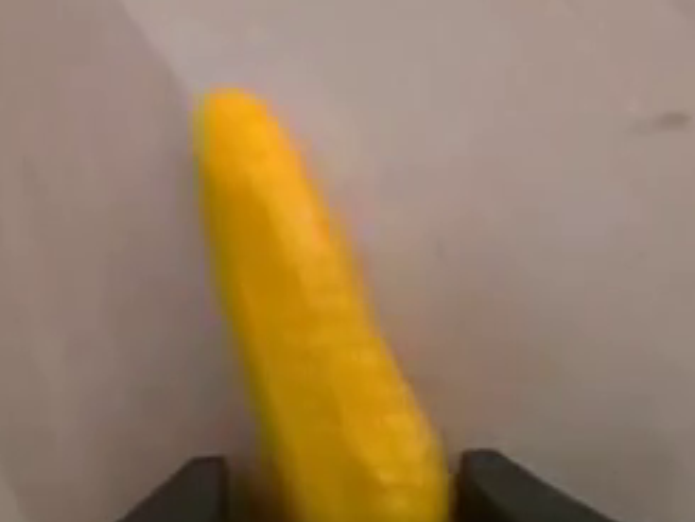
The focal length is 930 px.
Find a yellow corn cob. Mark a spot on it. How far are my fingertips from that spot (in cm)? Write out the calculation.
Where the fingertips would meet: at (328, 509), depth ≈ 10.9 cm
Yellow corn cob: at (313, 407), depth ≈ 9.8 cm
Ahead = object depth − fingertip depth = 9.8 − 10.9 = -1.1 cm
Right of the fingertips ≈ -0.3 cm
Down from the fingertips ≈ -1.3 cm
Straight-line distance = √(ahead² + right² + down²) = √((-1.1)² + (-0.3)² + (-1.3)²) = 1.7 cm
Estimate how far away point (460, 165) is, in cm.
11.0
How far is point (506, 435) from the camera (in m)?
0.108
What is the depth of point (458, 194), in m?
0.110
